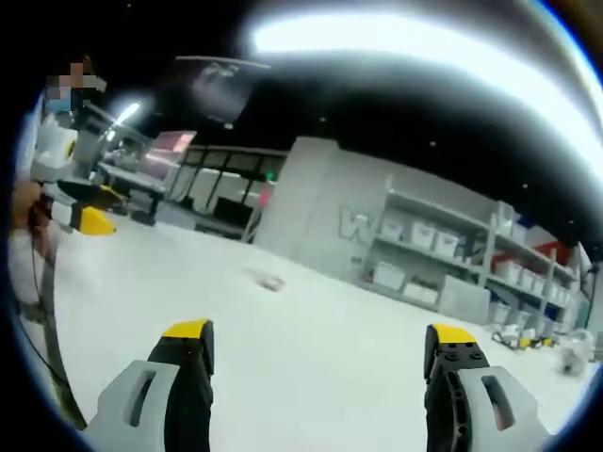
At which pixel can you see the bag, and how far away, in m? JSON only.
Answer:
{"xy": [267, 280], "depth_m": 0.468}

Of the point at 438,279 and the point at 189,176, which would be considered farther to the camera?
the point at 189,176

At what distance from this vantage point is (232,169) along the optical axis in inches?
160.34

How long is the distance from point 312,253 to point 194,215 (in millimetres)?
1716

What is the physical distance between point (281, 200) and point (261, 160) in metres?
1.456

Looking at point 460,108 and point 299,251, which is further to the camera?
point 299,251

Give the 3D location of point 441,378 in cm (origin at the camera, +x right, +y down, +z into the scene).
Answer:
(5.2, 5.8, 5.2)

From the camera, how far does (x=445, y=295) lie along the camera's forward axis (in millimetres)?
1019

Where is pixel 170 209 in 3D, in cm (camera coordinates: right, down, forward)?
(-179.4, -30.4, 202.4)

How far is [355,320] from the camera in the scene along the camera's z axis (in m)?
0.440

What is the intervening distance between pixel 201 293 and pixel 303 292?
327 mm

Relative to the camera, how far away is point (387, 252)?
8.825ft

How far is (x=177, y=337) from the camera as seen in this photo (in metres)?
0.074

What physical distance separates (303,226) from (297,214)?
8.73 inches

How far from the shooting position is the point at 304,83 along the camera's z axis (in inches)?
82.36

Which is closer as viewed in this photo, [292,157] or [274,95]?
[274,95]

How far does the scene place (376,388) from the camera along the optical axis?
0.564 ft

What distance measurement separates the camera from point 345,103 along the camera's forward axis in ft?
7.349
